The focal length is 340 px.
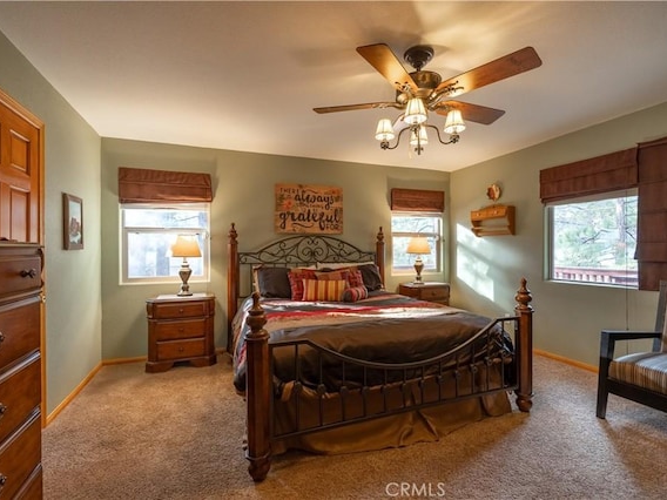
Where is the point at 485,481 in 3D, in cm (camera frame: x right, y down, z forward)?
(78, 118, 173)

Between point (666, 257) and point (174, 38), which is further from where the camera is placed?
point (666, 257)

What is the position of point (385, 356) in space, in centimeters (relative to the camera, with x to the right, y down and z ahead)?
(32, 65, 211)

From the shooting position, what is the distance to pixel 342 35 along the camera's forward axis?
1936mm

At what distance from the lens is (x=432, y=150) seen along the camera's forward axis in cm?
418

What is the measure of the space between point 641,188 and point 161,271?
4820 millimetres

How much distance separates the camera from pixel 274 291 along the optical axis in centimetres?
364

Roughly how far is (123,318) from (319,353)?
9.33ft

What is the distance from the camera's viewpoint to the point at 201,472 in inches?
73.9

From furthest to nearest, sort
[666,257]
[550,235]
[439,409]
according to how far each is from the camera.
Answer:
[550,235], [666,257], [439,409]

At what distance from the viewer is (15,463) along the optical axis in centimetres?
109

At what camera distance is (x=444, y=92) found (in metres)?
2.04

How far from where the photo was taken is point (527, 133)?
3.54 meters

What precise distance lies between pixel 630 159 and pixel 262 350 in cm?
349

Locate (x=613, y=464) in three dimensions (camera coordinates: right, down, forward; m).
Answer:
(1.53, 1.17, 1.84)

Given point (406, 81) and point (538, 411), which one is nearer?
point (406, 81)

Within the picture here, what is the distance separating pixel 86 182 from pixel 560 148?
4.77m

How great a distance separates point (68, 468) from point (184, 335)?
1.65m

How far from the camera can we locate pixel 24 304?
113 centimetres

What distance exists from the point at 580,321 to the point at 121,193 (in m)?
4.96

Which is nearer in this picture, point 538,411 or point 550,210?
point 538,411

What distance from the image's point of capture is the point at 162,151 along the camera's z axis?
154 inches

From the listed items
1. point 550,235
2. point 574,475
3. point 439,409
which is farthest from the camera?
point 550,235
